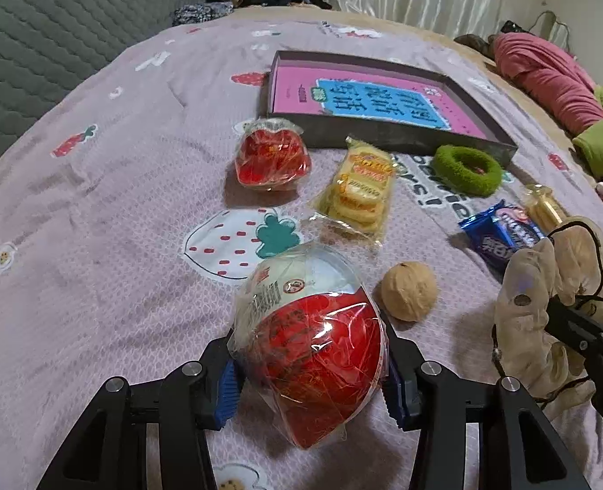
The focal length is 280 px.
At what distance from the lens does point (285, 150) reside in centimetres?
17.2

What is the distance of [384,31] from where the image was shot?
2.523ft

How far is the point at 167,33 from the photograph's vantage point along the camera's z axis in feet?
1.802

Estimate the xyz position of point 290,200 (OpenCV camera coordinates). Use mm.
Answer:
(-8, -31, 194)

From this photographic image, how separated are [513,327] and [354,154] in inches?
6.47

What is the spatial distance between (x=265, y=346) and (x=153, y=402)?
0.132 feet

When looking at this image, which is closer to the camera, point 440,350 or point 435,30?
point 440,350

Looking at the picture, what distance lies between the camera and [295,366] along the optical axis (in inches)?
2.73

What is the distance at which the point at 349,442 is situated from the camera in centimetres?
10.0

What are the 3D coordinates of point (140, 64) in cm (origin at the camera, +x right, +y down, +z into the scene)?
(-31.9, -34.7, 38.2)

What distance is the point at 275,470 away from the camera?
0.091 m

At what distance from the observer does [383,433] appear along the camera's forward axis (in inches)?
4.01

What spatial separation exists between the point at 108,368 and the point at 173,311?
5.2 cm

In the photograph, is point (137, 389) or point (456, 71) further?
point (456, 71)

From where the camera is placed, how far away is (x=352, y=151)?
20.7cm

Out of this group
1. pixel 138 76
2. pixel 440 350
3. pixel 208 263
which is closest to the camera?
pixel 440 350

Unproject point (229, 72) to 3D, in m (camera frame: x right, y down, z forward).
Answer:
(-0.113, -0.264, 0.353)

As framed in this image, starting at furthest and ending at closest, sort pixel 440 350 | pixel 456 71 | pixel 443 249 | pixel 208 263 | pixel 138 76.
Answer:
pixel 456 71 > pixel 138 76 > pixel 443 249 > pixel 208 263 > pixel 440 350

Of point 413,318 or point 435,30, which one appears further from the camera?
point 435,30

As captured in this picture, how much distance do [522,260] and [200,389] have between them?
0.501 ft

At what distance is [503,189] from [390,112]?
0.165 m

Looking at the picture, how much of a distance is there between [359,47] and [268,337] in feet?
2.007

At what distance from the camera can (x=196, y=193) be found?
0.627 ft
